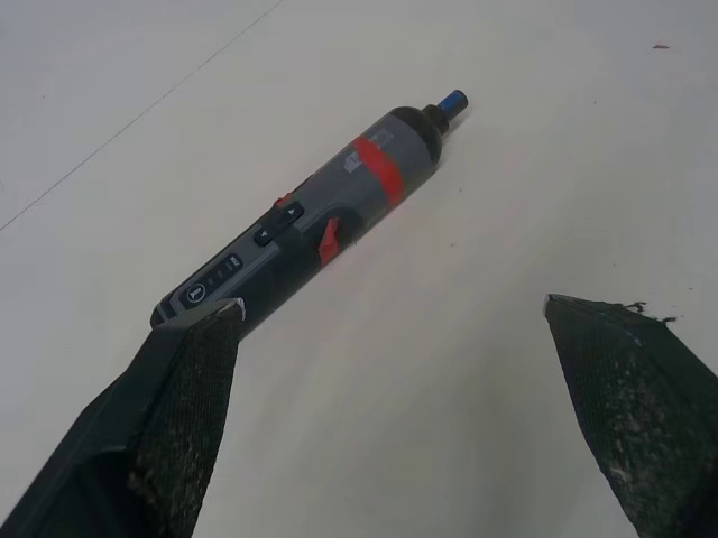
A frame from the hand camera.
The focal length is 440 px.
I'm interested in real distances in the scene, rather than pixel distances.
- the point at (168, 121) to the point at (490, 160) straight line: 19.5 centimetres.
- direct distance the point at (247, 37)–the point at (290, 291): 19.4 centimetres.
- the point at (590, 351) / the point at (237, 259) distance: 14.4 centimetres.
- lens-to-point at (191, 399) distance: 7.1 centimetres.
- the point at (590, 351) camera distance: 8.4 centimetres.
